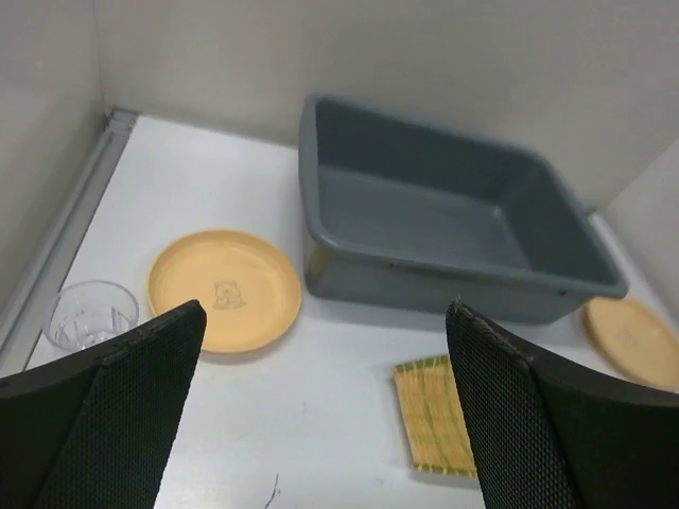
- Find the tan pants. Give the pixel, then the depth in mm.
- No tan pants in view.
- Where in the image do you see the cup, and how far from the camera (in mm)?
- (89,315), 478 mm
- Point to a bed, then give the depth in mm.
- Bed not visible.
